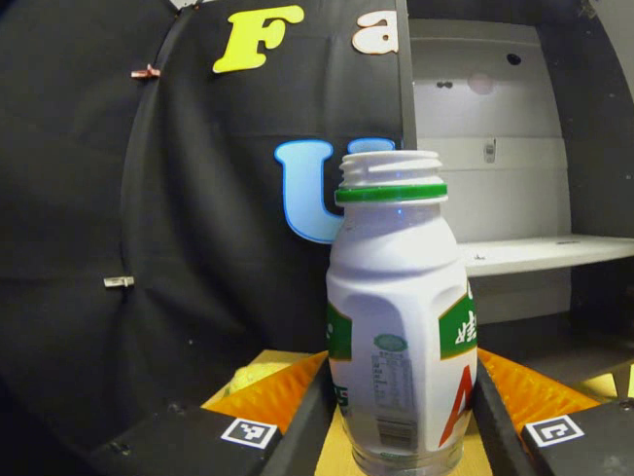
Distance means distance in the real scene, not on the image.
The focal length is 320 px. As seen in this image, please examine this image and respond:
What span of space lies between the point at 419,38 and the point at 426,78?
0.13 metres

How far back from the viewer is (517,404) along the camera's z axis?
0.250ft

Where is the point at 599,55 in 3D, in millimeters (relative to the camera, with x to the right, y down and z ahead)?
(455, -349, 268)

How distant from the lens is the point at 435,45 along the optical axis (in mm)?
532

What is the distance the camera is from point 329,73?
0.76m

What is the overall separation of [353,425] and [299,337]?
731 millimetres

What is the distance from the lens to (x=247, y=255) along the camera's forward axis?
809 millimetres

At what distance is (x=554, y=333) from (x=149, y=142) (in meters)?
1.15

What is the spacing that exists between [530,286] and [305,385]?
1.926 ft

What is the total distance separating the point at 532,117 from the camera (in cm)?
49.7

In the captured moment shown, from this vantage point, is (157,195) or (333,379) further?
(157,195)

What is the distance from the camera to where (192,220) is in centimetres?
82.7

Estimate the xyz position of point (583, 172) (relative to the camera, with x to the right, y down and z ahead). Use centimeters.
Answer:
(50.5, -13.3, 42.1)

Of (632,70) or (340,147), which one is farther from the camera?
(340,147)

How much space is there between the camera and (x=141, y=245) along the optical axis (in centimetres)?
81.8

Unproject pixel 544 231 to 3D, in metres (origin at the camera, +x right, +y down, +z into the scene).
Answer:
(0.463, -0.005, 0.517)

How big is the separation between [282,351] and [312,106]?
0.76m

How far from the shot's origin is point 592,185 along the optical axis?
1.304ft

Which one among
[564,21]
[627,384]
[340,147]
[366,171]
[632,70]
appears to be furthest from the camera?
[340,147]

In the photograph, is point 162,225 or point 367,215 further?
point 162,225

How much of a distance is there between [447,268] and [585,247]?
0.38 metres

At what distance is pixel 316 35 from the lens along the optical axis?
76.7 centimetres

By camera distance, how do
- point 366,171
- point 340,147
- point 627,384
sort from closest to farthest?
point 366,171 → point 627,384 → point 340,147
